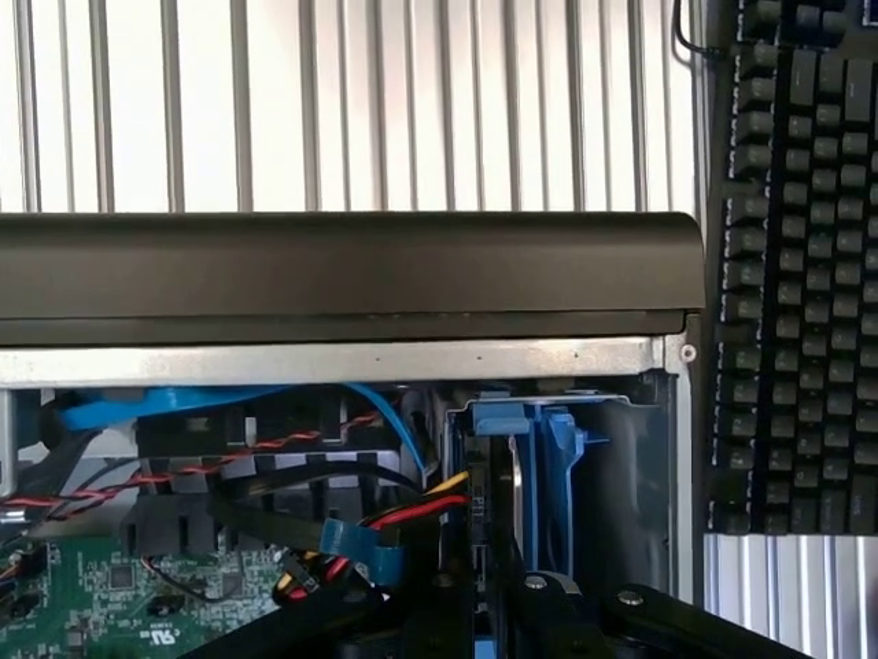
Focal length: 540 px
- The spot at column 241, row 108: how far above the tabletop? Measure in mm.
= 0
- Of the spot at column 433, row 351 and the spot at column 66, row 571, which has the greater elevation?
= spot at column 433, row 351
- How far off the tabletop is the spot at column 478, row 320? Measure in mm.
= 179
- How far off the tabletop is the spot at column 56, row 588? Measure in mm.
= 22
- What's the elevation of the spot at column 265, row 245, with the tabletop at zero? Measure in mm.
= 179
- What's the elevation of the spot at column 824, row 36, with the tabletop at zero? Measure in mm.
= 36
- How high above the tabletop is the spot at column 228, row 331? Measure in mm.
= 179
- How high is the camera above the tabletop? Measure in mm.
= 330
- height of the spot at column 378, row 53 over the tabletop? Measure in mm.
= 0
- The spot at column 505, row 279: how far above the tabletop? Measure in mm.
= 179
